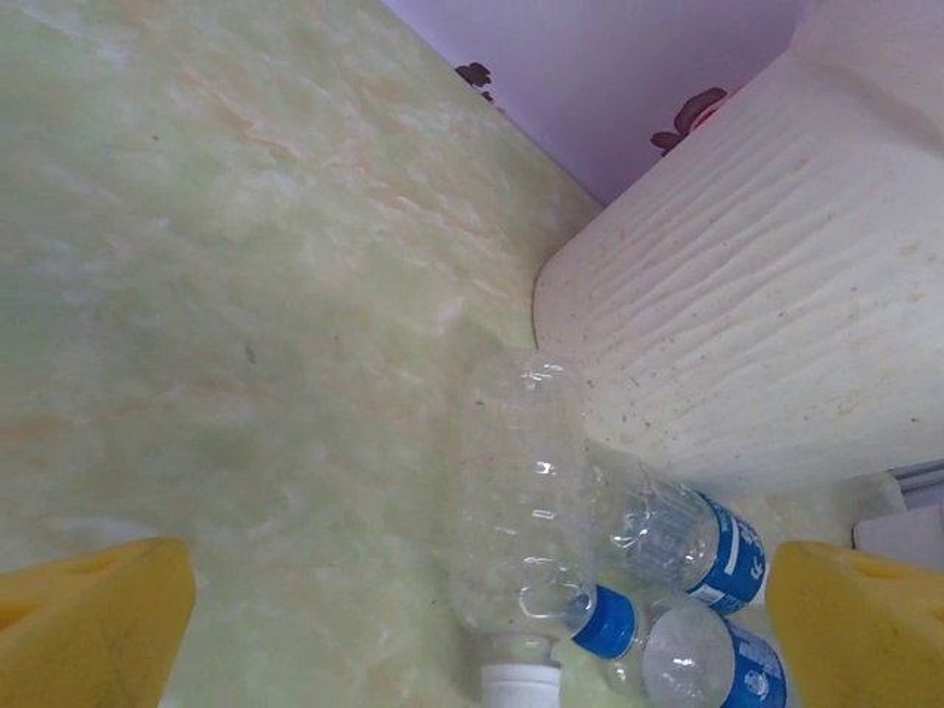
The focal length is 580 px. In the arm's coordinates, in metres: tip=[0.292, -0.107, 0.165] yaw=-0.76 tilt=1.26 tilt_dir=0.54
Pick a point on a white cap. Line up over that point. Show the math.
White cap: pixel (509, 685)
Going straight down, the gripper lands at: (184, 651)
Offset right in the image ≈ 0.107 m
Offset up in the image ≈ -0.002 m
Image right, in the arm's axes = (cos(yaw), sin(yaw)) = (cos(-0.76), sin(-0.76)) = (0.725, -0.689)
Image up, in the arm's axes = (-sin(yaw), cos(yaw)) = (0.689, 0.725)
Move = offset right × image right + offset up × image up = 0.107 × (0.725, -0.689) + (-0.002) × (0.689, 0.725) = (0.076, -0.075) m
New position = tip + move = (0.292, -0.107) + (0.076, -0.075) = (0.368, -0.182) m
Length of the move = √(0.076² + (-0.075)²) = 0.107 m
Lined up to begin with (within 0.02 m)? 0.107 ≥ 0.02, so no
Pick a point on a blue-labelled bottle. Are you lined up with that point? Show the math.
Blue-labelled bottle: pixel (667, 534)
Going straight down, the gripper lands at: (184, 651)
Offset right in the image ≈ 0.203 m
Offset up in the image ≈ 0.075 m
Image right, in the arm's axes = (cos(yaw), sin(yaw)) = (cos(-0.76), sin(-0.76)) = (0.725, -0.689)
Image up, in the arm's axes = (-sin(yaw), cos(yaw)) = (0.689, 0.725)
Move = offset right × image right + offset up × image up = 0.203 × (0.725, -0.689) + 0.075 × (0.689, 0.725) = (0.199, -0.085) m
New position = tip + move = (0.292, -0.107) + (0.199, -0.085) = (0.491, -0.192) m
Length of the move = √(0.199² + (-0.085)²) = 0.216 m
Lined up (within 0.02 m)? 0.216 ≥ 0.02, so no
